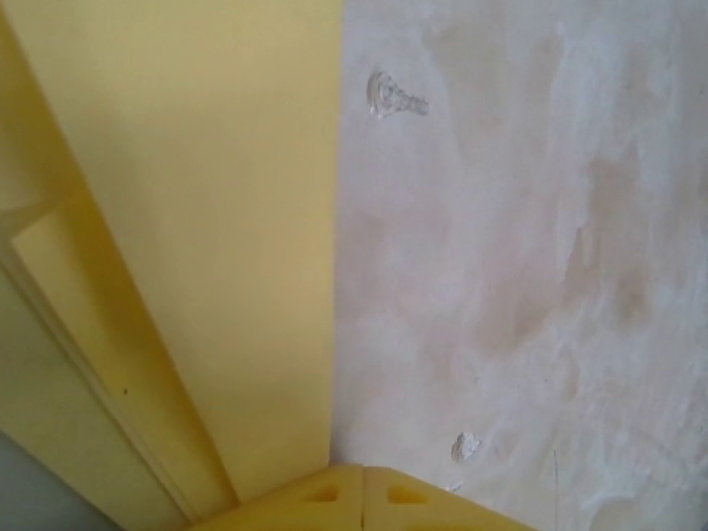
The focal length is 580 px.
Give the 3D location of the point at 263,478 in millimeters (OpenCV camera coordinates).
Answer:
(-13, 30, 79)

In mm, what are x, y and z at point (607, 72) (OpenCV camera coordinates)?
(62, -47, 141)

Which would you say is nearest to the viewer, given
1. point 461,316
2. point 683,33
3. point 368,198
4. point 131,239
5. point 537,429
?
point 131,239

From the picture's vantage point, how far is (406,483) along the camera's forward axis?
0.08 meters

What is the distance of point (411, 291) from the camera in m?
0.10

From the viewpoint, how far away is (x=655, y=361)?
0.640ft

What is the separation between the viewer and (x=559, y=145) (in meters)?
0.13

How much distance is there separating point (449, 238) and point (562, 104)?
0.05 m

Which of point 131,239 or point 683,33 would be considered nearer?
point 131,239

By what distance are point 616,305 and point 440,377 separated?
0.08 meters

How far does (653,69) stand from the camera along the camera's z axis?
161 mm

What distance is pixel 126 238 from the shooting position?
0.06m

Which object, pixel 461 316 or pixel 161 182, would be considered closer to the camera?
pixel 161 182

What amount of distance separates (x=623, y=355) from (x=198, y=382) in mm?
146

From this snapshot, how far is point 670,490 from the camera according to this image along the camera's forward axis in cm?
23.0

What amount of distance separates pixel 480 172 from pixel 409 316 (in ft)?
0.10

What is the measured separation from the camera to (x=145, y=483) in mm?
68

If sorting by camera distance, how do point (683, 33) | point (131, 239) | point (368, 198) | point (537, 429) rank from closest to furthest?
point (131, 239) → point (368, 198) → point (537, 429) → point (683, 33)

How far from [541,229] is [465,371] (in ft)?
0.12

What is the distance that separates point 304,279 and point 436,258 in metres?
0.03

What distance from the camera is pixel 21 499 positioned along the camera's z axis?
6.0cm

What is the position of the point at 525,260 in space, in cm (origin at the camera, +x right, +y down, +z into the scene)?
(3.7, -0.1, 12.6)

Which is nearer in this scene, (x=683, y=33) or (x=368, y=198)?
(x=368, y=198)
